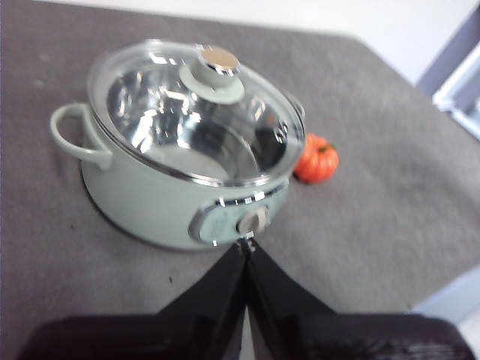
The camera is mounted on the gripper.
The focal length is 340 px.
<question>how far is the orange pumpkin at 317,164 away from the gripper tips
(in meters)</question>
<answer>It measures 0.418m.</answer>
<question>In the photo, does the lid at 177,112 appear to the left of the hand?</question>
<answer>yes</answer>
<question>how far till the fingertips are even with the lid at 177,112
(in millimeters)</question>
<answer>Close to 361mm.</answer>
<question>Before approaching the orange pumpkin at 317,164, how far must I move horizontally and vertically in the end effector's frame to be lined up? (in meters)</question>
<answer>Shift 0.113m right and 0.091m down.</answer>
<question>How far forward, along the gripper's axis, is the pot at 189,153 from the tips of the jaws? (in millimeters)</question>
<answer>370mm.</answer>
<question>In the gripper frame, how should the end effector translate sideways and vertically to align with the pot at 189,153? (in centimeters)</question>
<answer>Go 8.3cm left and 6.7cm down.</answer>
